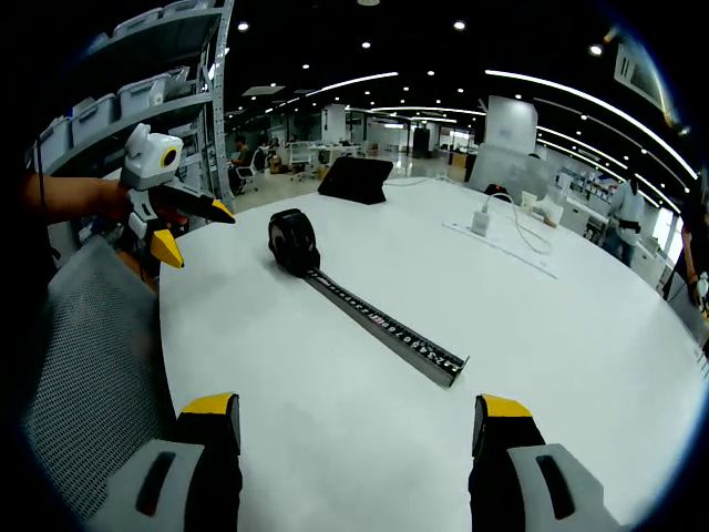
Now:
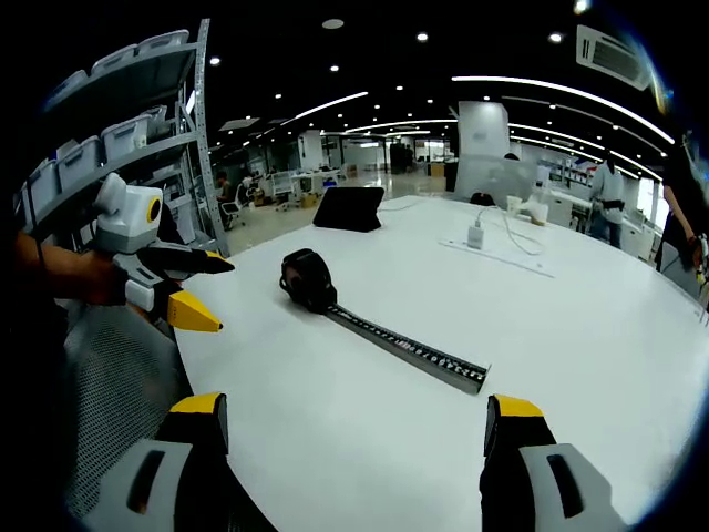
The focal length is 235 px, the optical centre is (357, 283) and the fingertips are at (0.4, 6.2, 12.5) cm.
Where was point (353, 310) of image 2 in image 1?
[334, 278]
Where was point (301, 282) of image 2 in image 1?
[284, 242]
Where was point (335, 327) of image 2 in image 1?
[311, 292]
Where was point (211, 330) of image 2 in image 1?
[175, 266]
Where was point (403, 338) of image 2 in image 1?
[378, 312]
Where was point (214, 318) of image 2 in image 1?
[179, 257]
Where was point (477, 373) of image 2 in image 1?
[452, 363]
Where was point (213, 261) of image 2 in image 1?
[216, 210]
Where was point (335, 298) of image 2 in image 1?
[317, 263]
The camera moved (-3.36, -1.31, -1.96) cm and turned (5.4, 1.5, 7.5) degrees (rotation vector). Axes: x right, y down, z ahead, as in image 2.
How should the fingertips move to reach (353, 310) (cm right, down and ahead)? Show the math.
Match in image 1: (334, 278)
Lens distortion: small
With the camera's turn undone = (334, 278) rotated by (-5.4, -1.5, -7.5) degrees = (329, 304)
Shift in x = 329 - 353 = -24 px
Pixels from centre = 329 - 357 = -28 px
Depth = (focal length * move right - pixels from centre * move ahead) / shift = (235 * (-3.36) - (-28) * (-1.96)) / (-24) = (-789.6 - 54.88) / (-24) = -844.48 / (-24) = 35.2 cm
Right of the camera: about -0.6 cm
Down from the camera: about 4.2 cm
From the fingertips = (right, down, depth) - fingertips = (-0.6, 4.2, 35.2) - (0.4, 6.2, 12.5) = (-1.0, -2.0, 22.7) cm
Between the fingers? no
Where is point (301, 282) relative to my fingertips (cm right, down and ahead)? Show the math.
Match in image 1: (284, 242)
Lens distortion: too large to triangulate
Depth by eye: about 33.3 cm
Right of the camera: about -8.1 cm
Down from the camera: about -0.2 cm
From the fingertips = (right, down, depth) - fingertips = (-8.1, -0.2, 33.3) - (0.4, 6.2, 12.5) = (-8.5, -6.4, 20.8) cm
Between the fingers? no
